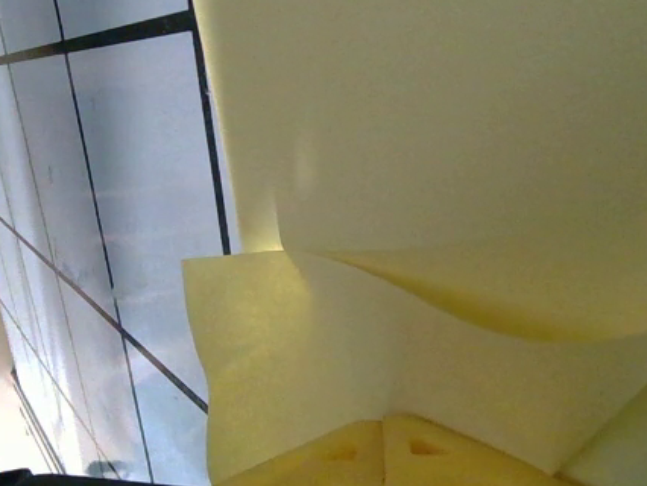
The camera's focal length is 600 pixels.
Pixel (227, 163) appears at a camera distance of 122 mm.
Behind pixel (521, 152), at a greater camera distance, sits pixel (261, 137), by 45 mm.
The distance between the camera and pixel (204, 441) comes out to 180 mm.
The distance from the camera to pixel (248, 93) is 108 mm.
The front-to-back separation from pixel (594, 287) back to pixel (104, 204) is 145 mm.
The actual distance between pixel (261, 137) and pixel (104, 204) is close to 115 mm.
